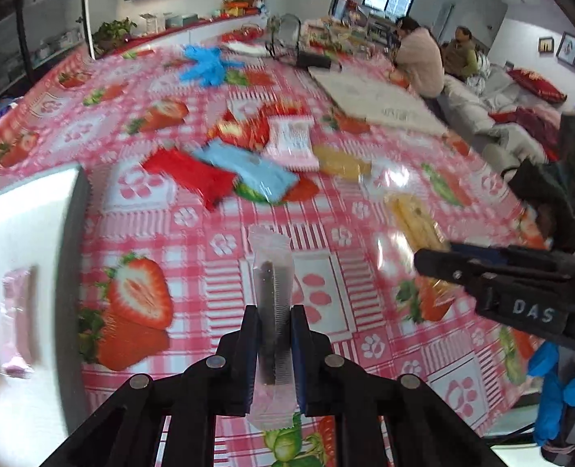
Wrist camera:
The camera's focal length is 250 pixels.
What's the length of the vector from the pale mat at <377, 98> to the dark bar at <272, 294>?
approx. 41.3 centimeters

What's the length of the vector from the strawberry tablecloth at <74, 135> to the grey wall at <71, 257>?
approx. 21.7 centimeters

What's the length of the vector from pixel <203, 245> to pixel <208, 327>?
approx. 6.2 centimeters

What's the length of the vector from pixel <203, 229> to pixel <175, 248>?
approx. 2.7 centimeters

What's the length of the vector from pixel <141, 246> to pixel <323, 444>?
approx. 19.0 centimeters

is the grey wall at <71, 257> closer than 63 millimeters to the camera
nope

